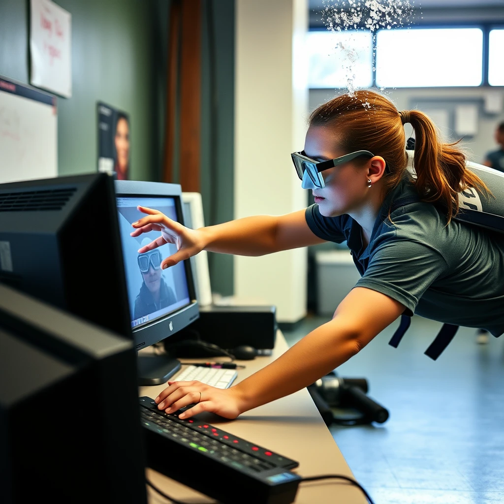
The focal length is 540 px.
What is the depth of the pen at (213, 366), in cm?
132.7
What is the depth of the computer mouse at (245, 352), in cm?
143.0
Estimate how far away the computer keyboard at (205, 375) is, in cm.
119.5
